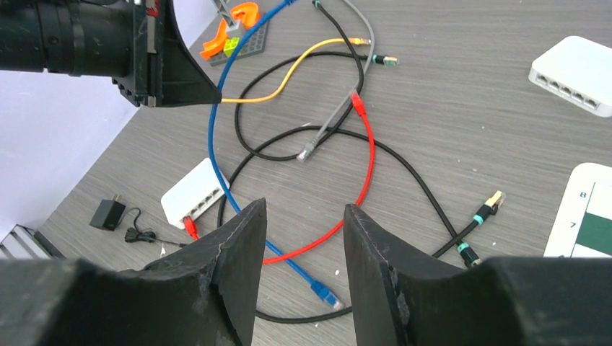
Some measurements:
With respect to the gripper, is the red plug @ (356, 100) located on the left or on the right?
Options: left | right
right
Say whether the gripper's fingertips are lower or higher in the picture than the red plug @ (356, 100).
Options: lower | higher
lower
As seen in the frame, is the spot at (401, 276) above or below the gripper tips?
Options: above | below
below
